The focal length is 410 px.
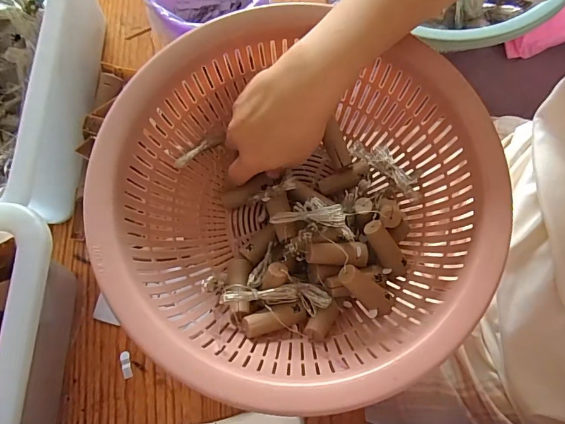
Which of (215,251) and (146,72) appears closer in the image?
(146,72)

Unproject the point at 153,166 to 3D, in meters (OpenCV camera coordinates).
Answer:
(-0.104, -0.037, 0.334)

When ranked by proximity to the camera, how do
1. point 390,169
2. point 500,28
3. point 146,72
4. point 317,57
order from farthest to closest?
point 500,28 → point 390,169 → point 146,72 → point 317,57

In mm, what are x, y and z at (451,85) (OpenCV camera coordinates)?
(125, -93, 292)

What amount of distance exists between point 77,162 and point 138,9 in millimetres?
190

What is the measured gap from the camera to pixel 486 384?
35.3 cm

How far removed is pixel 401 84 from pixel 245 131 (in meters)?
0.137

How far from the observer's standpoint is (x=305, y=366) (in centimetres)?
29.1

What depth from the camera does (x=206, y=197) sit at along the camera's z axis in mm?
382

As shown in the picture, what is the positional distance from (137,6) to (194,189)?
0.232 m

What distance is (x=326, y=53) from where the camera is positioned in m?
0.257

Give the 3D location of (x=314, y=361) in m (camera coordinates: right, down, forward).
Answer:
(0.024, 0.108, 0.298)

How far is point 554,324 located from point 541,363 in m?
0.033

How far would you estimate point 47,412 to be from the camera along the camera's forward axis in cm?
35.0

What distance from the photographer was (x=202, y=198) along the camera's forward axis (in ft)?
1.245

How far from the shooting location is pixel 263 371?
0.270 metres

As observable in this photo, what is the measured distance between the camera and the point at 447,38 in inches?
16.04

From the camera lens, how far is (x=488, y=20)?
18.33 inches

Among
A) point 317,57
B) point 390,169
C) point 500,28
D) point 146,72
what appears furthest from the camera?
point 500,28

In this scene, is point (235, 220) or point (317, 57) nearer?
point (317, 57)

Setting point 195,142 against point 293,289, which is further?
point 195,142

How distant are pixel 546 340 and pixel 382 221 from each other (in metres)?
0.160

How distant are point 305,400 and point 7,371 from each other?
0.183 metres
